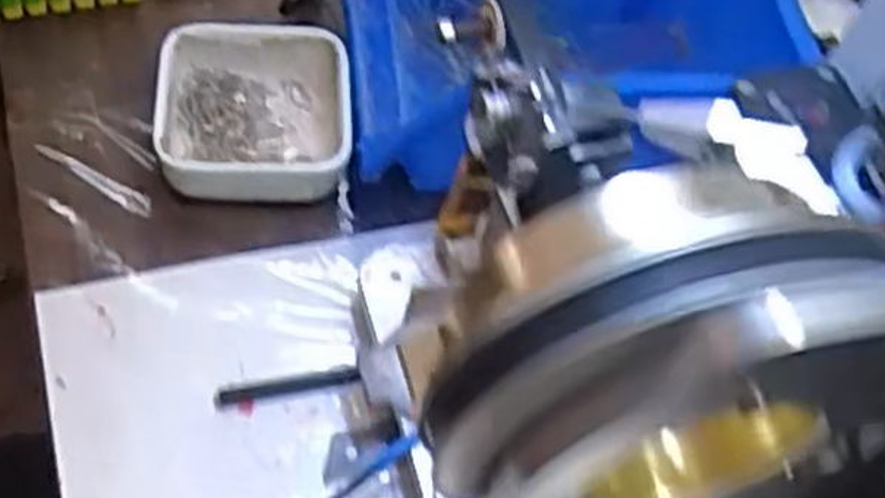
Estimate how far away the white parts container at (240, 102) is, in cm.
49.1
